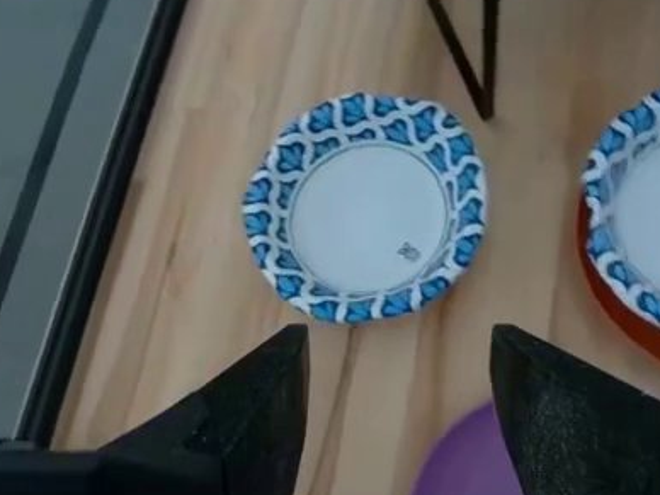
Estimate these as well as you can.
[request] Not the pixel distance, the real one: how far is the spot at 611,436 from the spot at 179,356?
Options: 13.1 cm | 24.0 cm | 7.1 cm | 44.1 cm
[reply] 44.1 cm
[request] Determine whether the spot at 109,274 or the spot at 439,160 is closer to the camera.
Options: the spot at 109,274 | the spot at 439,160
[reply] the spot at 439,160
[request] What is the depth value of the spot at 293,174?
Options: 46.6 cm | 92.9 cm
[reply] 46.6 cm
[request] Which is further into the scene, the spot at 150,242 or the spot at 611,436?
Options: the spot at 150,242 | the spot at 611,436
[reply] the spot at 150,242
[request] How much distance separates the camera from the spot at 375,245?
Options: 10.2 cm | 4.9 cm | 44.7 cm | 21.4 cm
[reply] 44.7 cm
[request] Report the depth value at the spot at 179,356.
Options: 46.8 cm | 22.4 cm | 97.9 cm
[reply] 46.8 cm
